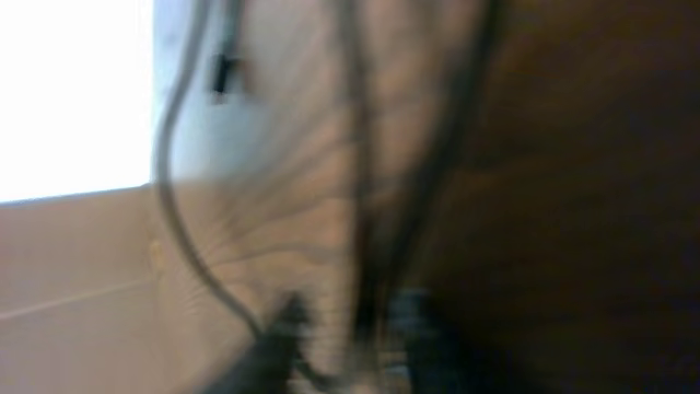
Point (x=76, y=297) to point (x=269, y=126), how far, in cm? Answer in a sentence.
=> The actual distance between point (x=76, y=297) and point (x=269, y=126) is close to 78.7 cm.
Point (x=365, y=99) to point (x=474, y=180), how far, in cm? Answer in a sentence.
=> The actual distance between point (x=365, y=99) and point (x=474, y=180) is close to 4.1 cm.
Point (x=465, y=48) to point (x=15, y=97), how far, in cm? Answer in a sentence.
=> The actual distance between point (x=465, y=48) and point (x=15, y=97) is close to 67.7 cm.
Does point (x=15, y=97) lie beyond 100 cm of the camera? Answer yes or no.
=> no
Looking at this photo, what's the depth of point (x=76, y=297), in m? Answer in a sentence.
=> The distance between the lens and point (x=76, y=297) is 0.709 m.
